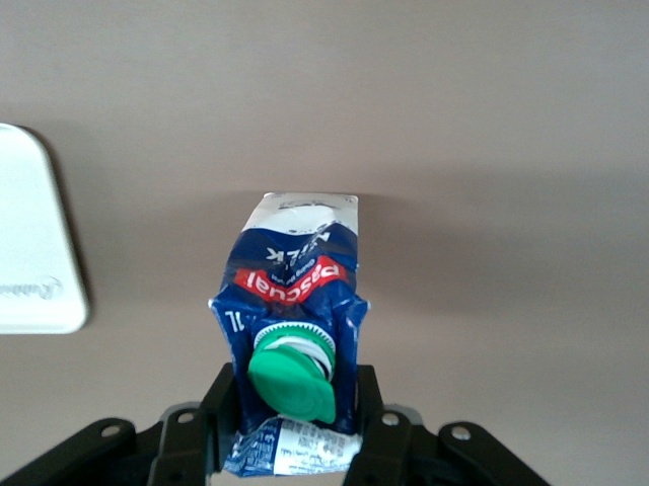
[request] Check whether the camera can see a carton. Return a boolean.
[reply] True
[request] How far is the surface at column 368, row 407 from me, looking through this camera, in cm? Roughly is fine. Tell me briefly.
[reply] Somewhere near 12 centimeters.
